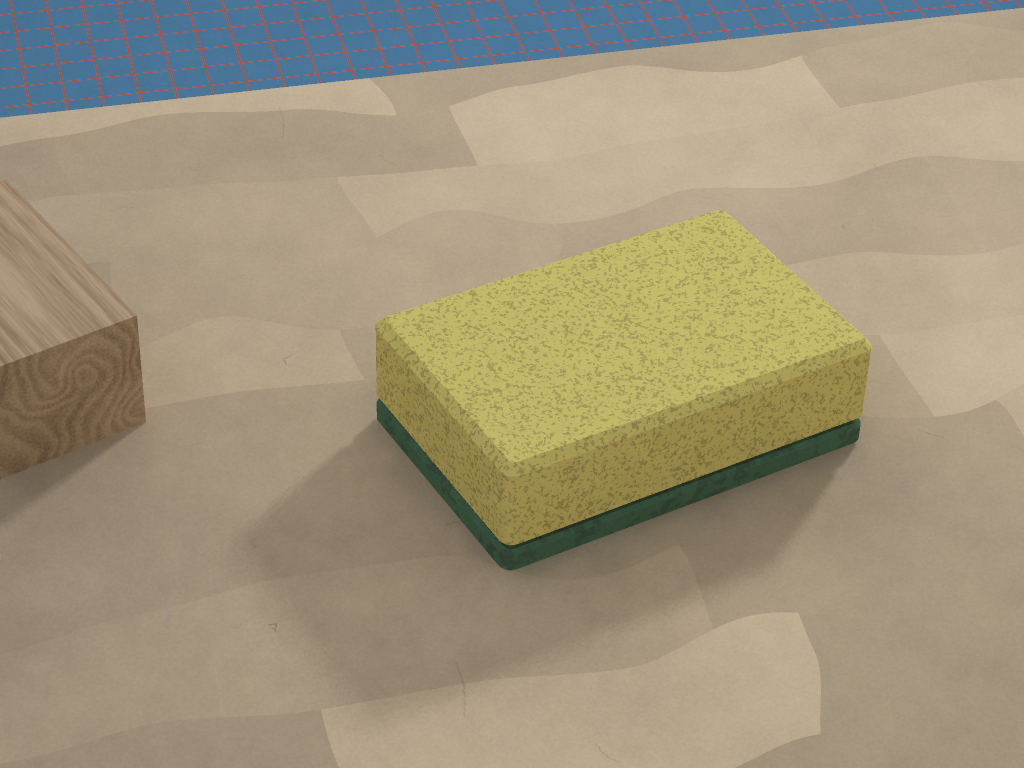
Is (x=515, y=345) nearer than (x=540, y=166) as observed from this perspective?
Yes

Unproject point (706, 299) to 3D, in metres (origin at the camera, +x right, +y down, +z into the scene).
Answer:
(0.042, -0.018, 0.555)

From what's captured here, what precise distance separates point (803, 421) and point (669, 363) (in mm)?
34

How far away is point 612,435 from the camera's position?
0.519m

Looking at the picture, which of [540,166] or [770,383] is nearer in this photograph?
[770,383]

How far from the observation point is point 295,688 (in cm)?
49.9

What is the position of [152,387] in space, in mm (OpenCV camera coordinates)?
(-81, 1, 572)

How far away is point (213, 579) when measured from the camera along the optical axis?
0.523 m

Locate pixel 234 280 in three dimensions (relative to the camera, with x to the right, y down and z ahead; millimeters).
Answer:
(-66, -25, 604)

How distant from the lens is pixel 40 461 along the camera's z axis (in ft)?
1.803

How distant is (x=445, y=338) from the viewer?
0.542 meters

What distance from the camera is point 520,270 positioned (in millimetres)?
610

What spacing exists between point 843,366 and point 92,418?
16.2cm

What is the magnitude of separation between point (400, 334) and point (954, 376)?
0.431 ft

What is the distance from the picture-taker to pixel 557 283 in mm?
558

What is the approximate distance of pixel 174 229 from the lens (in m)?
0.620

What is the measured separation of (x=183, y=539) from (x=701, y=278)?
0.127m

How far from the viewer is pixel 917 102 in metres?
0.674

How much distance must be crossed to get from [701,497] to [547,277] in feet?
0.197

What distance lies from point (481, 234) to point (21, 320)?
12.8 cm
